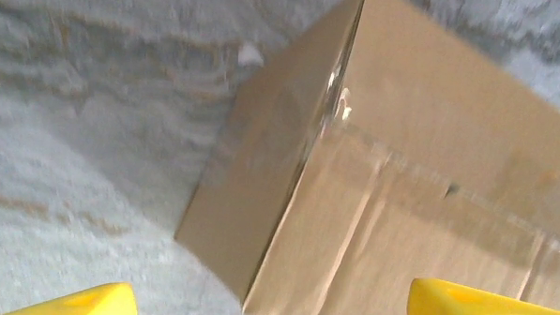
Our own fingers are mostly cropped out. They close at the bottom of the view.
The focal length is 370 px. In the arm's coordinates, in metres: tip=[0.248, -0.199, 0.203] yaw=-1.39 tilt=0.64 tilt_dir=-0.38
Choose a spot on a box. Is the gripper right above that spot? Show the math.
Box: pixel (382, 158)
Where the gripper would land: (238, 277)
Gap right in the picture ≈ 0.049 m
Gap up in the picture ≈ 0.040 m
Picture right, in the arm's axes = (cos(yaw), sin(yaw)) = (cos(-1.39), sin(-1.39)) = (0.180, -0.984)
Picture up, in the arm's axes = (-sin(yaw), cos(yaw)) = (0.984, 0.180)
Move = gap right × picture right + gap up × picture up = 0.049 × (0.180, -0.984) + 0.040 × (0.984, 0.180) = (0.048, -0.041) m
Target = tip + move = (0.248, -0.199) + (0.048, -0.041) = (0.296, -0.240) m
Length of the move = √(0.048² + (-0.041)²) = 0.063 m
Lined up (within 0.02 m)? 0.063 ≥ 0.02, so no
